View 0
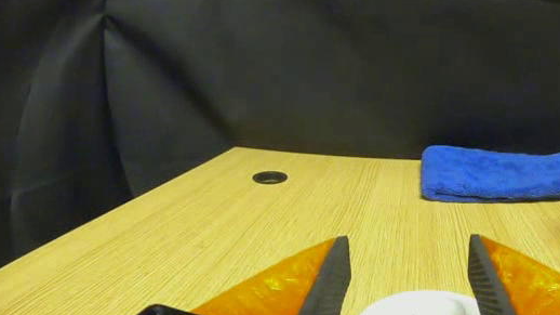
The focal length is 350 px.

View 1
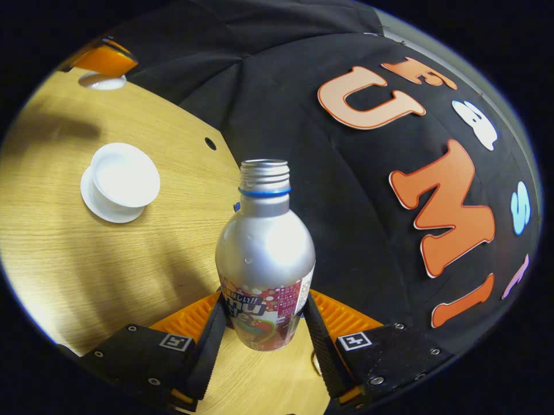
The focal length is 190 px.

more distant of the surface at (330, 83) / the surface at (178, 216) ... the surface at (330, 83)
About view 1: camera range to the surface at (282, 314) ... 97mm
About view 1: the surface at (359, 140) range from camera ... 362mm
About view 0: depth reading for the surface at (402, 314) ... 162mm
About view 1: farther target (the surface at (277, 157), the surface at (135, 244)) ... the surface at (277, 157)
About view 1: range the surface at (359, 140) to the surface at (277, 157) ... 205mm
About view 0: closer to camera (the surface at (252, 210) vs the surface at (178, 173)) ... the surface at (252, 210)
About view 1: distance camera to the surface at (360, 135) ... 361mm
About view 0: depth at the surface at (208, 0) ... 599mm
